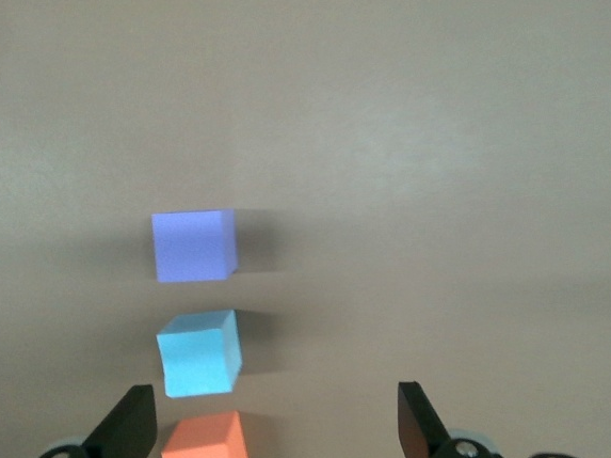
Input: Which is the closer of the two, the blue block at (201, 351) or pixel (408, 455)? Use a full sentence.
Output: Measured from the camera, the closer of the blue block at (201, 351) and pixel (408, 455) is pixel (408, 455).
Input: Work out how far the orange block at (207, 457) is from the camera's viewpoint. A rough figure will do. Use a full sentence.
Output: In camera coordinates, the orange block at (207, 457) has a depth of 37 centimeters.
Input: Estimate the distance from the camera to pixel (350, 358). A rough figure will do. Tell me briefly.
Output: The range from the camera to pixel (350, 358) is 42 centimeters.
